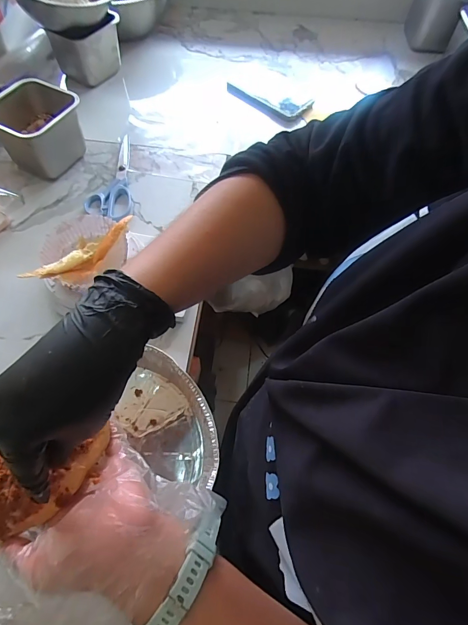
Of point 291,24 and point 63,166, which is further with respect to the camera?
point 291,24

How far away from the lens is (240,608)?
0.740 ft

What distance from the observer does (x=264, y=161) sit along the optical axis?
0.851ft

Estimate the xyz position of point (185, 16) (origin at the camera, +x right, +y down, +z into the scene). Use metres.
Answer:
(-0.116, -0.687, 0.805)

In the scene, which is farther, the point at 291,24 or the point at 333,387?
the point at 291,24

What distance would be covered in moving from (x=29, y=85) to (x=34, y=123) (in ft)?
0.182

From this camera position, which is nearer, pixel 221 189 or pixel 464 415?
pixel 464 415

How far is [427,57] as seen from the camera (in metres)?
0.772

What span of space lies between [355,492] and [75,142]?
0.607 m

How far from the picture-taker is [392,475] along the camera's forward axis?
0.139 metres

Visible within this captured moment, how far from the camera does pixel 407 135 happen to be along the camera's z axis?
20.8 cm

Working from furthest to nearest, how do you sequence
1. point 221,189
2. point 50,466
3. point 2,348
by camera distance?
point 2,348, point 221,189, point 50,466

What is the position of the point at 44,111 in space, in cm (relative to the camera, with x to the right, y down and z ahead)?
(-31.3, -33.0, 55.5)

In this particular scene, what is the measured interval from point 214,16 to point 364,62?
0.382 meters

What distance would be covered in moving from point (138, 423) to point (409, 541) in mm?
310

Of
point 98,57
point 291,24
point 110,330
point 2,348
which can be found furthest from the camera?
point 291,24

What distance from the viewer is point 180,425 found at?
0.391m

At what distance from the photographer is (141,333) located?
20.3 cm

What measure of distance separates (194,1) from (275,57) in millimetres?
256

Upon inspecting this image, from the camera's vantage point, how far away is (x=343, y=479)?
0.512ft

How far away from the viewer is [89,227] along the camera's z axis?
444mm

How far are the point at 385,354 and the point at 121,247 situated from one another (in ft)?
1.200

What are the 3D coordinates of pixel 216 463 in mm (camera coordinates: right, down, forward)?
(-18, 141, 338)
